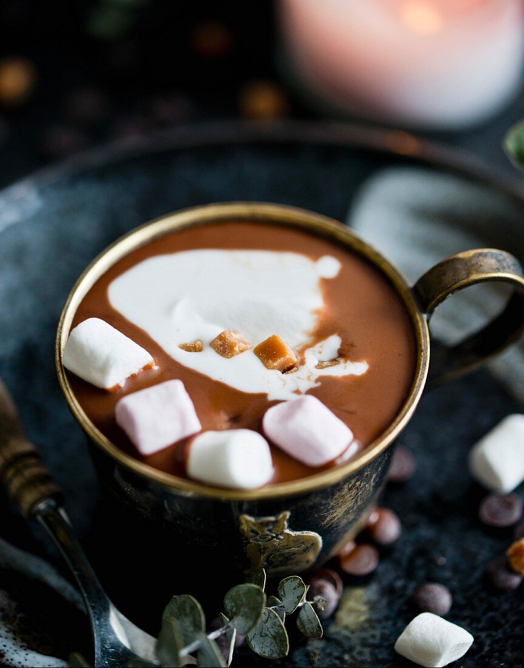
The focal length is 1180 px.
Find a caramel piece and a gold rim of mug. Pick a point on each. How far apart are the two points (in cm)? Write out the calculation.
Caramel piece: pixel (275, 354), depth ≈ 22.9 cm
Gold rim of mug: pixel (247, 215), depth ≈ 26.4 cm
Offset across the image ≈ 3.1 cm
Depth offset = 26.4 - 22.9 = 3.5 cm
Distance = sqrt(offset across the image^2 + depth offset^2) = sqrt(3.1^2 + 3.5^2) = 4.7 cm
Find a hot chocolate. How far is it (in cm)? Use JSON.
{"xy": [248, 348], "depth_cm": 23.3}
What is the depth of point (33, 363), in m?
0.285
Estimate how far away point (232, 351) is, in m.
0.231
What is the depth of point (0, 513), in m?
0.255
